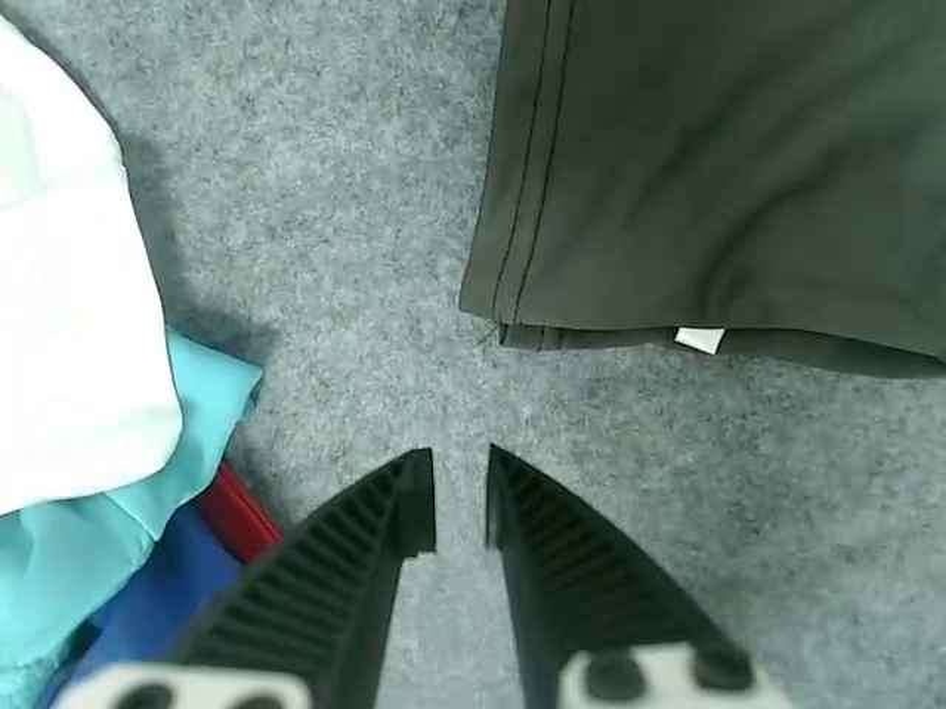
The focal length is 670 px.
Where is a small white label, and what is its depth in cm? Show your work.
Location: (698, 340)
Edge pixels: (679, 329), (718, 342)
Span in the image = √((718 − 679)² + (342 − 329)²) = 41 px
Real span ≈ 1.4 cm
Distance from the camera = focal length × real span / span in the image = 670 × 1.4 / 41 = 22.9 cm
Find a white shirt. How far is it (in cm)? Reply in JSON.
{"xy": [59, 296], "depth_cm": 19.6}
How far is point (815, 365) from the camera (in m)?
0.221
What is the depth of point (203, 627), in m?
0.085
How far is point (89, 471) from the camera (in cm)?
19.5
